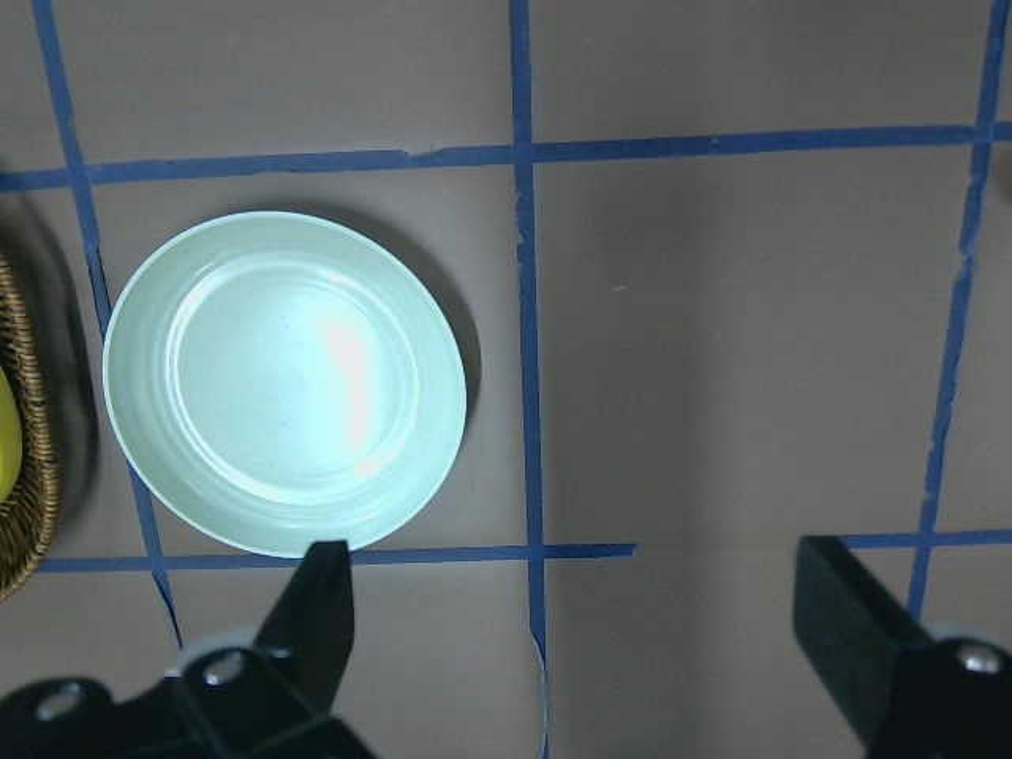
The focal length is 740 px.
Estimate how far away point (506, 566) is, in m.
0.461
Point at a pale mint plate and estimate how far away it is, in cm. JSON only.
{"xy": [282, 372], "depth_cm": 41.8}
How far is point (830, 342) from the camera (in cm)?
41.5
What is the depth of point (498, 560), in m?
0.460
